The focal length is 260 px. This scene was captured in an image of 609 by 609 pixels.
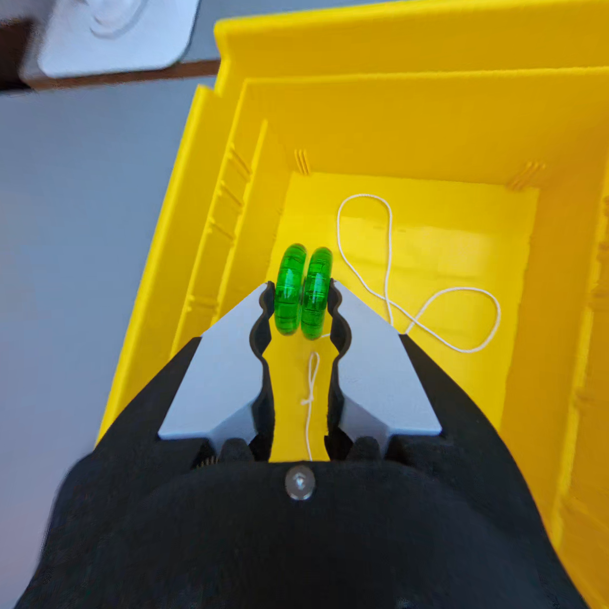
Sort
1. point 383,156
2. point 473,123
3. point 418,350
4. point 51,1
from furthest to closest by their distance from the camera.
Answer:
1. point 51,1
2. point 383,156
3. point 473,123
4. point 418,350

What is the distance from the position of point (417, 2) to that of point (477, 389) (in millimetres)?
203

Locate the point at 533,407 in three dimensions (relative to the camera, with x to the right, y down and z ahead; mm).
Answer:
(124, 56, 139)

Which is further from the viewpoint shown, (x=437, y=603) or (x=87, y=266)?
(x=87, y=266)

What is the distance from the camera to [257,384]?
0.246 ft

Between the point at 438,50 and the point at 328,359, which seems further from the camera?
the point at 328,359

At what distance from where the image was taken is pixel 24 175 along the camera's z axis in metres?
0.314

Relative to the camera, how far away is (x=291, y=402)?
198 millimetres

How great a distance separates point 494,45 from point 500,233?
0.106 m

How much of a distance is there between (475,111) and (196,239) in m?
0.167

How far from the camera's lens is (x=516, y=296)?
170 mm

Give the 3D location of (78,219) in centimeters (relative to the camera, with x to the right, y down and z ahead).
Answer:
(-25.1, -9.4, 28.3)

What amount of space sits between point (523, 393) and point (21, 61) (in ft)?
2.174

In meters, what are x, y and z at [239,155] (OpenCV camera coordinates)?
(-0.040, -0.092, 0.159)

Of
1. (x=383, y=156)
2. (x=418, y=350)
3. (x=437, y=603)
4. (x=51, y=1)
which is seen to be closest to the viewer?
(x=437, y=603)

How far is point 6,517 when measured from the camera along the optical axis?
26.1 centimetres

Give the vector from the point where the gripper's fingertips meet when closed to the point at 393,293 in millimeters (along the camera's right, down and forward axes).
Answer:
(67, 5, 36)

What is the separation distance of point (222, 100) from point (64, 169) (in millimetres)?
286

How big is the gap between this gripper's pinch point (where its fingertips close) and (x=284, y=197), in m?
0.104

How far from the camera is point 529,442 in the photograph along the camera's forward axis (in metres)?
0.137

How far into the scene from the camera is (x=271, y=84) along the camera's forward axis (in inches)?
5.94

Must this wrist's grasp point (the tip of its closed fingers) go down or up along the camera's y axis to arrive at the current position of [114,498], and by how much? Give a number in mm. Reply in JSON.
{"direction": "down", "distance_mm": 52}

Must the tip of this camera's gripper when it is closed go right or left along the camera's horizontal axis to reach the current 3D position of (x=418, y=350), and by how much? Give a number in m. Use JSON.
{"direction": "right", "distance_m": 0.040}

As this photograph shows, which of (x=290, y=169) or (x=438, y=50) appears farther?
(x=290, y=169)

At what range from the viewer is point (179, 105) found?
0.267 metres

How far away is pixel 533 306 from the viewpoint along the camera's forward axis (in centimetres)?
15.6

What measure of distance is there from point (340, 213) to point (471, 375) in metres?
0.151
